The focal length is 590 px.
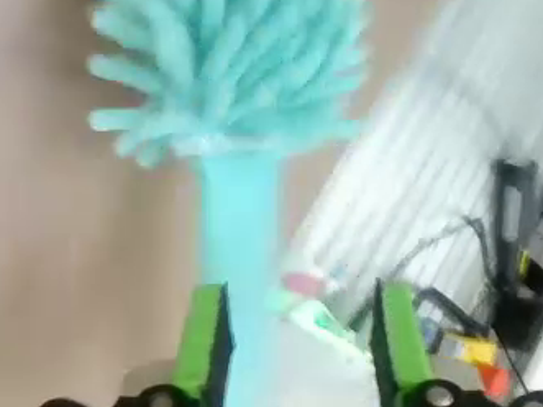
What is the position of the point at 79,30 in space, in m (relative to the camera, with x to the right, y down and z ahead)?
(-0.083, -0.074, 0.240)

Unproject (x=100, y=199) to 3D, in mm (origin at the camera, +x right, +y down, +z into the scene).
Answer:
(-79, -1, 270)

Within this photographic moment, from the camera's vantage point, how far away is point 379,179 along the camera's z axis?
23.72 inches

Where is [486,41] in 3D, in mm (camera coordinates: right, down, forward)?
(256, -191, 659)

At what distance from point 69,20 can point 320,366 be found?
34.8cm

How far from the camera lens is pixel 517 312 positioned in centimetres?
78.7

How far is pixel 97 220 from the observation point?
0.271 metres

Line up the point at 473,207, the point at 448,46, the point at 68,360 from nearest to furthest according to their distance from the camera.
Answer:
1. the point at 68,360
2. the point at 448,46
3. the point at 473,207

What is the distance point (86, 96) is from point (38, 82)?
23 mm

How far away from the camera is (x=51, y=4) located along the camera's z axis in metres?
0.227

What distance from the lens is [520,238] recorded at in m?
0.758

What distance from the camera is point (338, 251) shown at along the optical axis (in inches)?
23.31

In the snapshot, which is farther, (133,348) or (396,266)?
(396,266)

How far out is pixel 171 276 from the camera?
0.308m

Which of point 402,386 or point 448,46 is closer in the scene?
point 402,386

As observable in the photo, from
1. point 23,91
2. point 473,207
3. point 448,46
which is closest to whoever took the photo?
point 23,91

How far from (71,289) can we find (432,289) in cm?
52.0

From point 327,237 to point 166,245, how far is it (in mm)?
297

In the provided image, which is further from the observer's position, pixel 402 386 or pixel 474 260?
pixel 474 260

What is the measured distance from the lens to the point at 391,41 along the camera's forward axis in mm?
363

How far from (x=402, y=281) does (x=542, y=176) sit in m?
0.309

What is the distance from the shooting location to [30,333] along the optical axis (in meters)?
0.264
